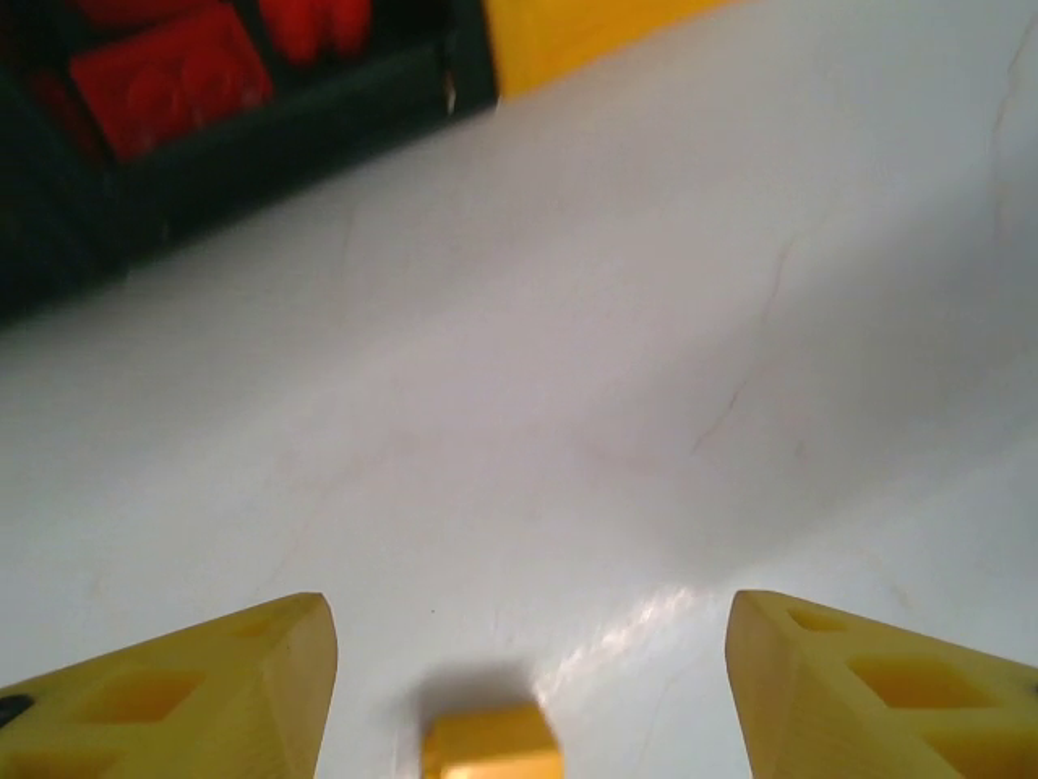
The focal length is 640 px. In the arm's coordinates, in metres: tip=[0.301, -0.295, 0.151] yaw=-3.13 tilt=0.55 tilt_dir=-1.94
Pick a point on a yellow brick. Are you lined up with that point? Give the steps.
Yellow brick: pixel (492, 744)
Spot straight below the gripper: (447, 511)
Gap right in the picture ≈ 0.011 m
Gap up in the picture ≈ -0.071 m
Picture right, in the arm's axes = (cos(yaw), sin(yaw)) = (cos(-3.13), sin(-3.13)) = (-1.000, -0.012)
Picture up, in the arm's axes = (-sin(yaw), cos(yaw)) = (0.012, -1.000)
Move = gap right * picture right + gap up * picture up = 0.011 * (-1.000, -0.012) + (-0.071) * (0.012, -1.000) = (-0.012, 0.071) m
Goal = tip + move = (0.301, -0.295) + (-0.012, 0.071) = (0.289, -0.224) m
Length of the move = sqrt((-0.012)^2 + 0.071^2) = 0.072 m
Lined up (within 0.02 m)? 0.072 >= 0.02, so no
